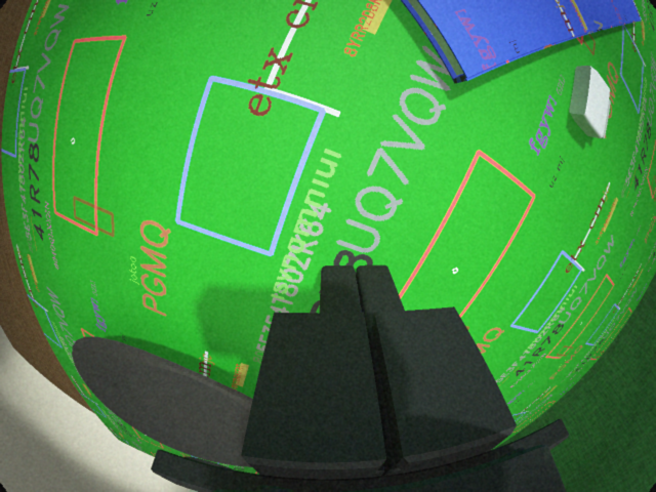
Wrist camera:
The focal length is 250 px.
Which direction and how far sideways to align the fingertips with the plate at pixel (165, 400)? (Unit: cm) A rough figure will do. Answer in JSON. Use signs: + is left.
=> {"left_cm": 14}
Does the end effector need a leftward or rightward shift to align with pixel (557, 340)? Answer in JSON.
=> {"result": "right"}
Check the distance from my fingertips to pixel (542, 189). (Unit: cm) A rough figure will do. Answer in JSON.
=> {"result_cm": 10}
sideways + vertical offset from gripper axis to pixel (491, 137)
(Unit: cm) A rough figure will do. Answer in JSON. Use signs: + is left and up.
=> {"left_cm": -5, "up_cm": 6}
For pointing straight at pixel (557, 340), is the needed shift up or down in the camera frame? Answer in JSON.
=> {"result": "down"}
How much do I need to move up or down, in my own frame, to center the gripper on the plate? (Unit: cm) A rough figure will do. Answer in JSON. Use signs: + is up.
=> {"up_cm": -12}
